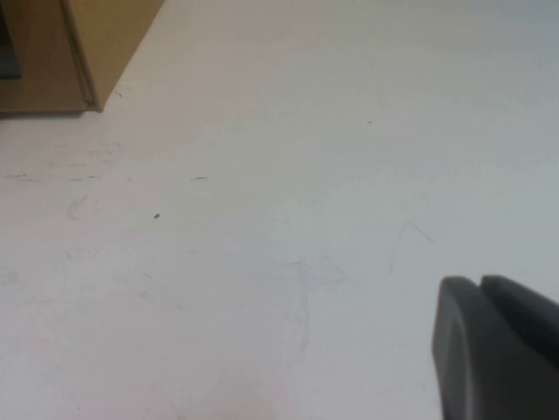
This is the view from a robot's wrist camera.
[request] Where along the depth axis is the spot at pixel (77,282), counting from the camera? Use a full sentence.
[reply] Seen from the camera, the spot at pixel (77,282) lies at a depth of 302 millimetres.
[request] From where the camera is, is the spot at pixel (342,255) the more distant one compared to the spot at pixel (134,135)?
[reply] no
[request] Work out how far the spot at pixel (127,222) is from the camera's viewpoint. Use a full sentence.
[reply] From the lens, the spot at pixel (127,222) is about 339 millimetres away.
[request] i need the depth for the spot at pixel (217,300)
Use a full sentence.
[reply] The camera's distance to the spot at pixel (217,300) comes out to 285 millimetres.
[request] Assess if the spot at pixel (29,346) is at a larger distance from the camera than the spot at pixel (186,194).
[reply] no
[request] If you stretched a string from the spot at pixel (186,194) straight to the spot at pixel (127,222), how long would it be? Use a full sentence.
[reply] The straight-line distance between the spot at pixel (186,194) and the spot at pixel (127,222) is 43 millimetres.
